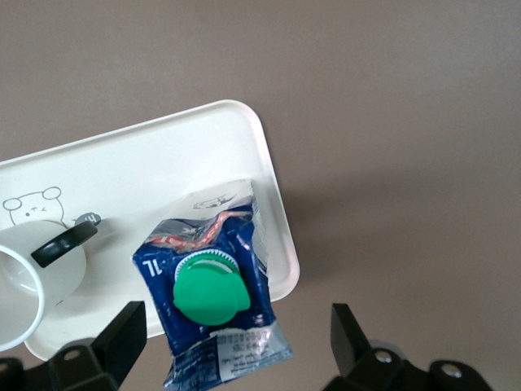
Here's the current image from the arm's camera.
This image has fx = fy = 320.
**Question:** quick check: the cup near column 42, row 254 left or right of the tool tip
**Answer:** Left

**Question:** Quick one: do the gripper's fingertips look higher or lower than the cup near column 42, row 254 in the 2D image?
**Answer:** Lower

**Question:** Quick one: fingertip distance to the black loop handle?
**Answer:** 19.2 centimeters

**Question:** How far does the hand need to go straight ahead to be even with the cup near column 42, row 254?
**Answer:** 9.5 centimeters

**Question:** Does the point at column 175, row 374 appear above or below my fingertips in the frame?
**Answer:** Below

